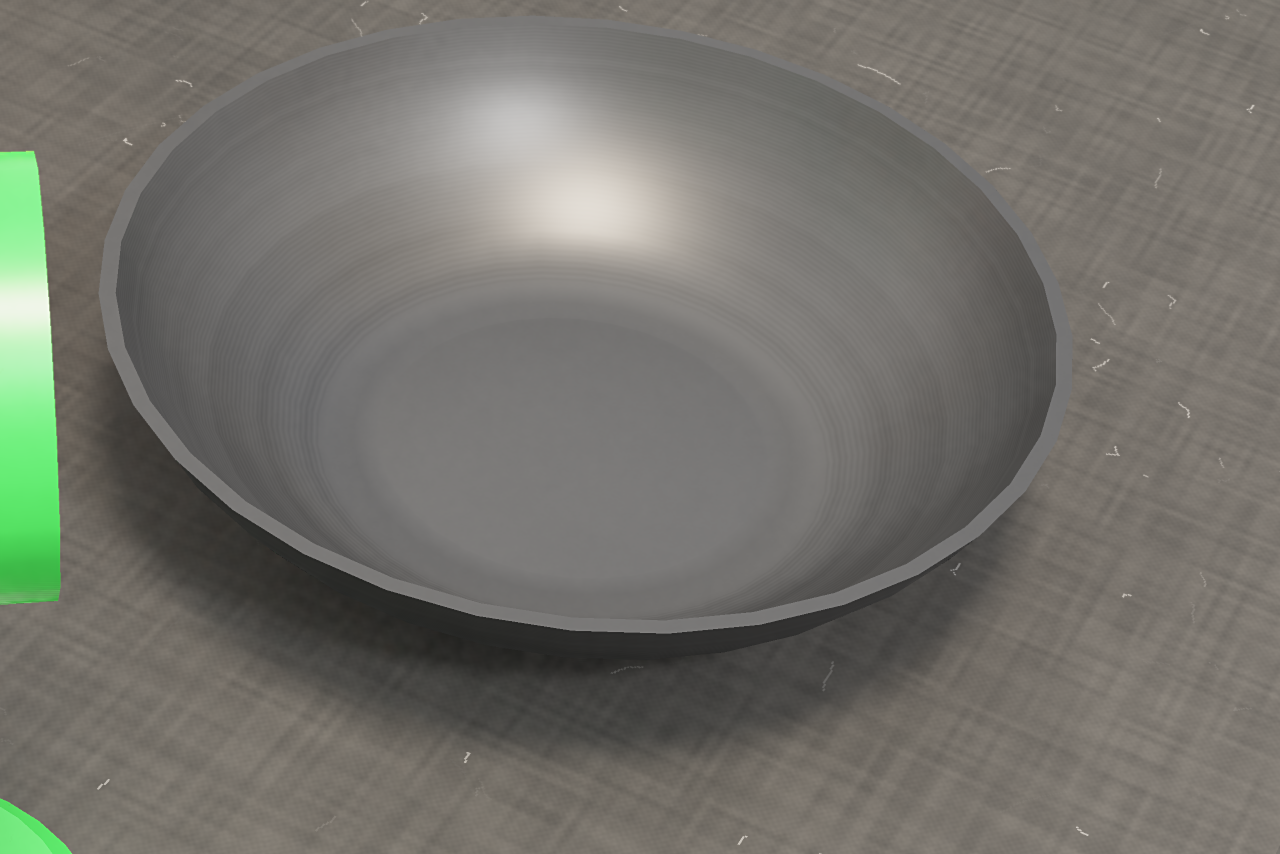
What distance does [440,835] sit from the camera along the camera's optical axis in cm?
50.7

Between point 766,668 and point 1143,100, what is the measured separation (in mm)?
214

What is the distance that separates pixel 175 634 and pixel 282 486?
3.5 cm

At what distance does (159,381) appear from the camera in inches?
21.26

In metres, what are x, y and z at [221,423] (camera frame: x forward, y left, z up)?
(0.553, 0.076, 0.001)

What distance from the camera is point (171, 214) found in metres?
0.57

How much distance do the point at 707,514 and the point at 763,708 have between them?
0.153ft

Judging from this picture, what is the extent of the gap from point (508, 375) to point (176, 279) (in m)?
0.07

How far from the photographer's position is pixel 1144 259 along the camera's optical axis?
0.65 metres

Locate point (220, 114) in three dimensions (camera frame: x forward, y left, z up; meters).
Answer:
(0.585, 0.081, 0.060)

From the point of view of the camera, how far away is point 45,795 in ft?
1.66

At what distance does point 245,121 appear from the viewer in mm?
590

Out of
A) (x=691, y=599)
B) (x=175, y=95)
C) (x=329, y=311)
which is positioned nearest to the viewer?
(x=691, y=599)

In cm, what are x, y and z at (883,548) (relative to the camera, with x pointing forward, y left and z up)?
(54.8, -4.4, -2.2)

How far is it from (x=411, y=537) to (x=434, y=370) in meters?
0.05

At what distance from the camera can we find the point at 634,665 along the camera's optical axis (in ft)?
1.78

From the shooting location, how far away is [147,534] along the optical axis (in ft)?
1.82

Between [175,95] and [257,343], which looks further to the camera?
[175,95]

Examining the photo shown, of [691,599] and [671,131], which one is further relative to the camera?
[671,131]

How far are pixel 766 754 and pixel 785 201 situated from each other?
0.14 metres

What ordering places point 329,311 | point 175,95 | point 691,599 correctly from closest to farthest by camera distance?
point 691,599
point 329,311
point 175,95

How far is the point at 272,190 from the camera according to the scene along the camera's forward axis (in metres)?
0.59
